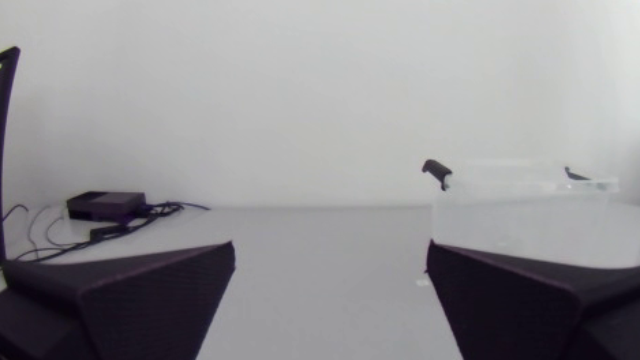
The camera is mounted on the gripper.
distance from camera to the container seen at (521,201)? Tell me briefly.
0.30 metres or so.
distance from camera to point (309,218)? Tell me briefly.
0.73 metres or so.
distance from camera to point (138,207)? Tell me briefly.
0.74 metres or so.
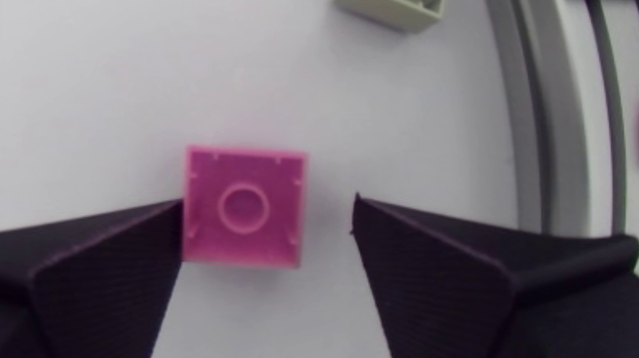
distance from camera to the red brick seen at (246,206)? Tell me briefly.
0.10 metres or so.
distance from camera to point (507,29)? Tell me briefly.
0.12 metres or so.
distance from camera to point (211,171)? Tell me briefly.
0.10 metres or so.
